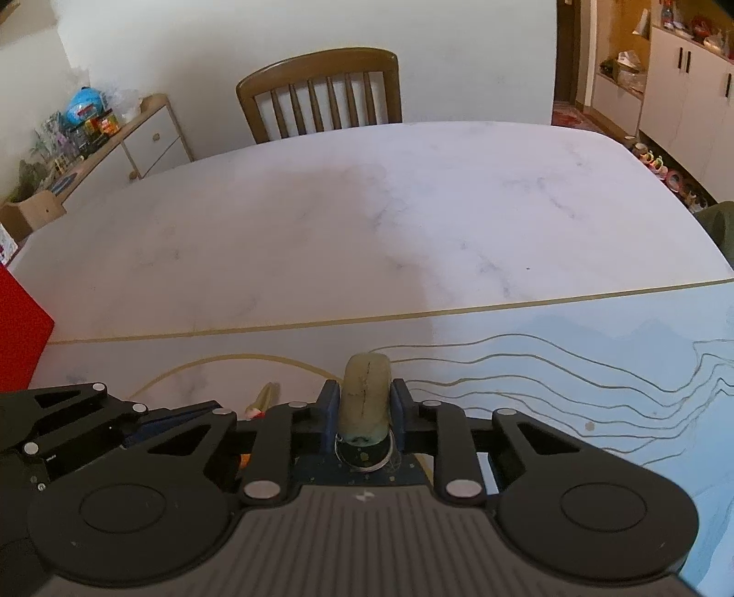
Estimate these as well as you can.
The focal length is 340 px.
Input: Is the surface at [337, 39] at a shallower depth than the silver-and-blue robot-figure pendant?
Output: Can't see any silver-and-blue robot-figure pendant
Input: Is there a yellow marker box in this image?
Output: No
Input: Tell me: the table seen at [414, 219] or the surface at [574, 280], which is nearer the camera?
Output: surface at [574, 280]
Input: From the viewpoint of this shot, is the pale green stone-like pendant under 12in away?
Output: Yes
